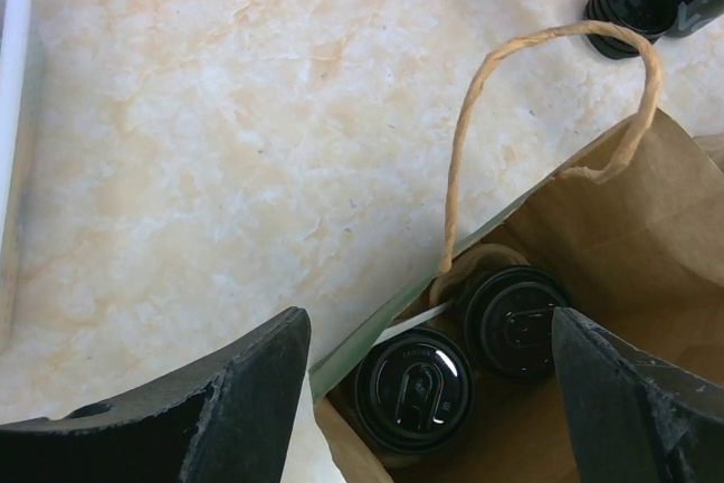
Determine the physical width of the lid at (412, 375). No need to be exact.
approx. 84 millimetres
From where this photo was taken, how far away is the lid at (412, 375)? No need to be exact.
approx. 334 millimetres
